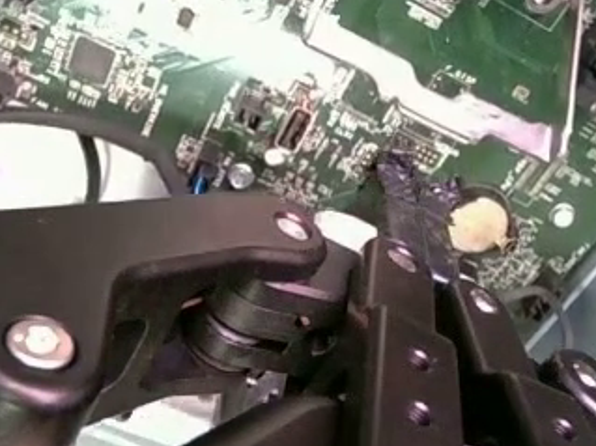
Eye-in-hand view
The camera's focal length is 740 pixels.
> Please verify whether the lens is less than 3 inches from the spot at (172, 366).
no
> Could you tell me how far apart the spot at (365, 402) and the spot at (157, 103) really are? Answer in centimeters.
approx. 15.7 centimeters
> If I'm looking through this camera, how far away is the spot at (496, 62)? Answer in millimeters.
approx. 206 millimeters
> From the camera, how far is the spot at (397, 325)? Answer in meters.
approx. 0.098 meters
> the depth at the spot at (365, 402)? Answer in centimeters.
approx. 8.0 centimeters
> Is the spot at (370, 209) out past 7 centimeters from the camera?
yes
